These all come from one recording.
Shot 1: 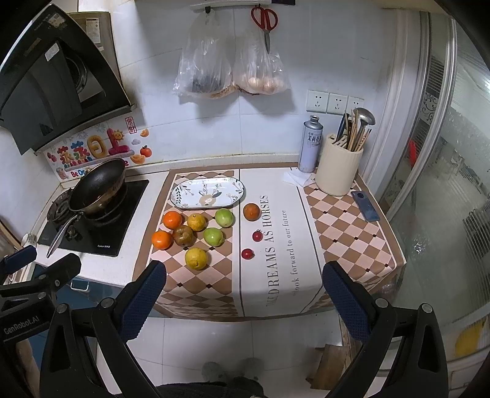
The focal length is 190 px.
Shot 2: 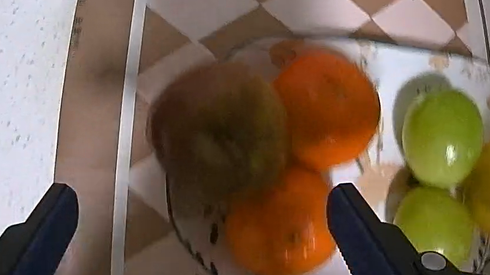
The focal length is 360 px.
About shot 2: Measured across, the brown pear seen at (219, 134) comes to 0.057 metres.
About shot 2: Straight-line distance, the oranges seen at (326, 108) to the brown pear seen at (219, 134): 0.061 metres.
